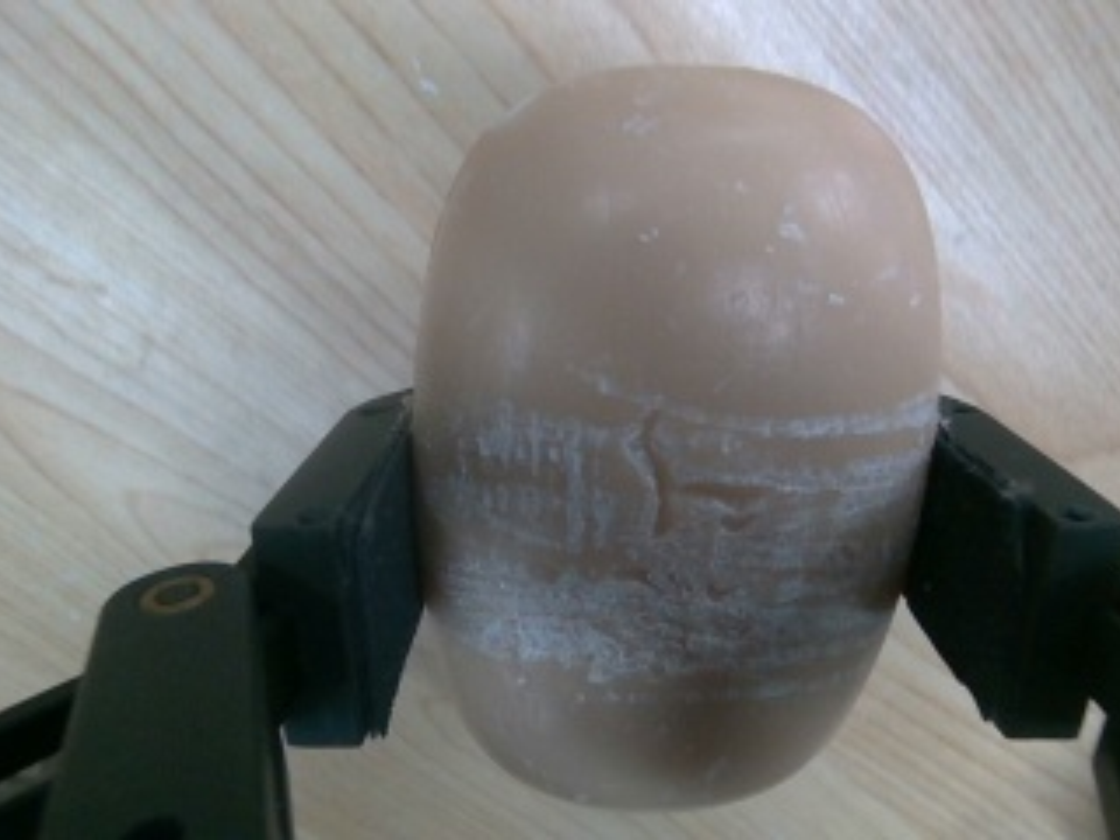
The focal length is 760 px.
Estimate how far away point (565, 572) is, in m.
0.07
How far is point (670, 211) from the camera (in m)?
0.07
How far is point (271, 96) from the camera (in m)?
0.11
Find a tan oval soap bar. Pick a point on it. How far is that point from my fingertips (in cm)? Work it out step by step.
Where the fingertips would meet: at (674, 463), depth: about 11.2 cm
Tan oval soap bar: at (680, 351), depth: about 6.7 cm
Forward = object depth - fingertip depth = 6.7 - 11.2 = -4.5 cm
Right of the fingertips: about -0.3 cm
Down from the fingertips: about -1.2 cm
Distance = sqrt(forward^2 + right^2 + down^2) = sqrt((-4.5)^2 + (-0.3)^2 + (-1.2)^2) = 4.7 cm
